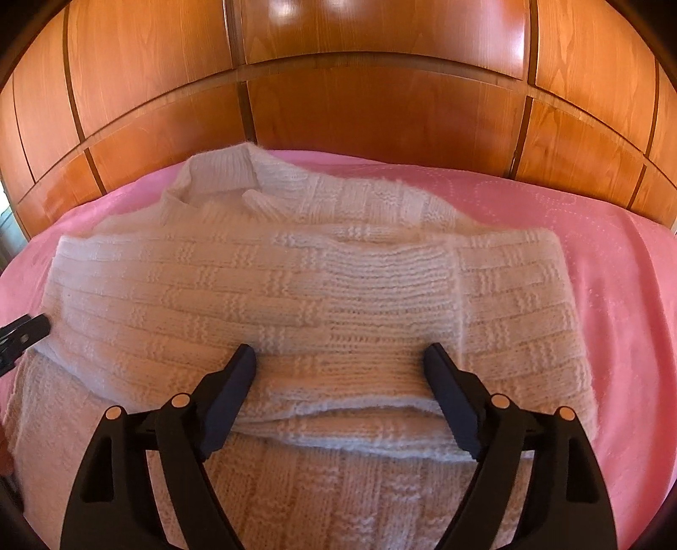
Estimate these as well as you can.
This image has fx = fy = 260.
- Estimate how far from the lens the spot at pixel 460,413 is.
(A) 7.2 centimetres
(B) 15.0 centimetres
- (A) 7.2 centimetres
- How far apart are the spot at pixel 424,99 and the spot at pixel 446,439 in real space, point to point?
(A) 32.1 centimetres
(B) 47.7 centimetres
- (A) 32.1 centimetres
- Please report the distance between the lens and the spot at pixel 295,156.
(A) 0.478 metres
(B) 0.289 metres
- (B) 0.289 metres
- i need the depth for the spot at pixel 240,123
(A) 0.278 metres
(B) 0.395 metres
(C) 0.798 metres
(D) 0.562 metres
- (A) 0.278 metres
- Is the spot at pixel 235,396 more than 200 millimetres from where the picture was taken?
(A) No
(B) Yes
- (A) No
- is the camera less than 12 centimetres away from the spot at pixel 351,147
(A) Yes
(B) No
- (B) No
